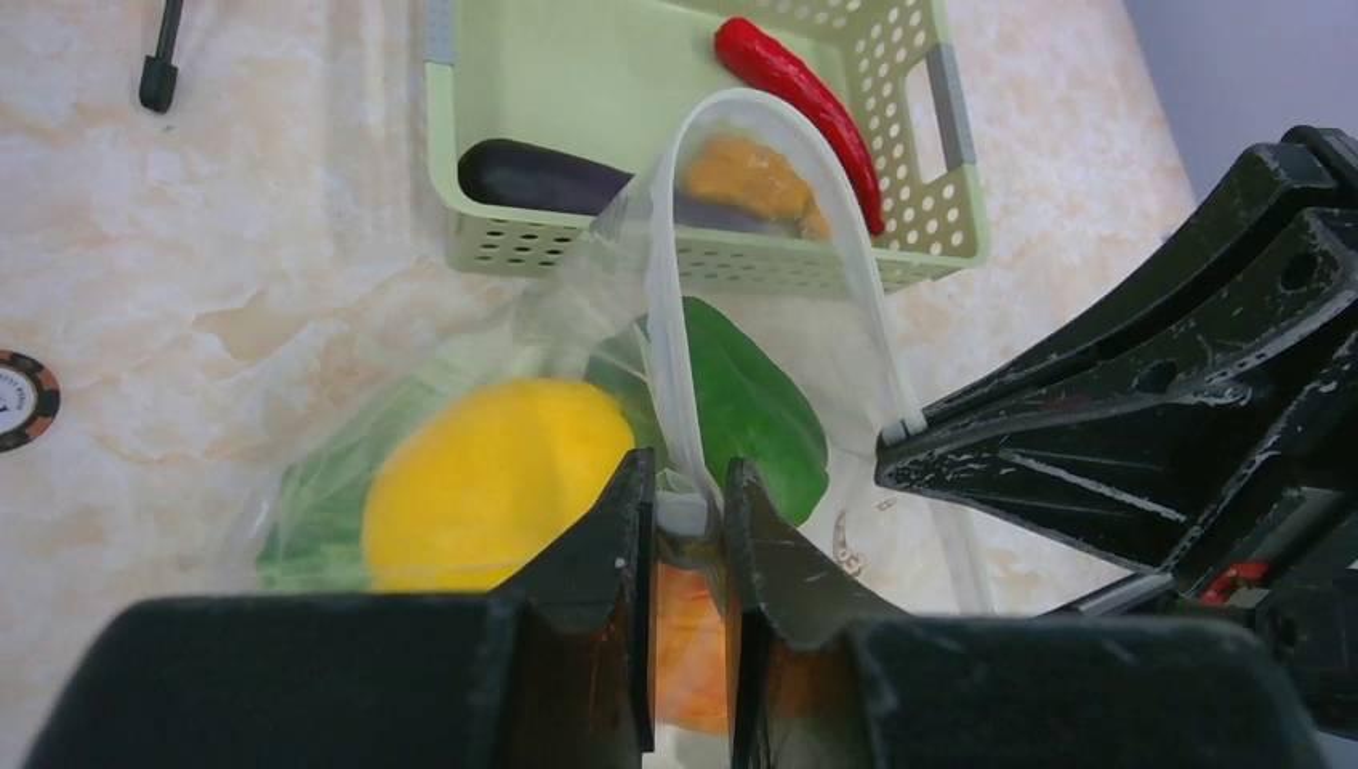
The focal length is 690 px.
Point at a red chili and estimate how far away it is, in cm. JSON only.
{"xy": [761, 63], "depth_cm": 42.0}
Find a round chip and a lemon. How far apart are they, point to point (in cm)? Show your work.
Round chip: at (31, 393), depth: about 26.1 cm
Lemon: at (492, 479), depth: about 19.1 cm
Difference across the image: about 19.8 cm
Depth difference = 26.1 - 19.1 = 7.0 cm
Straight-line distance = sqrt(difference across the image^2 + depth difference^2) = sqrt(19.8^2 + 7.0^2) = 21.0 cm
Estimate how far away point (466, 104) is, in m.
0.36
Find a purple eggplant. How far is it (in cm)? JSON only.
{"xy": [516, 175], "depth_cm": 31.6}
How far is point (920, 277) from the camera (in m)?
0.40
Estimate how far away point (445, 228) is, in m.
0.34
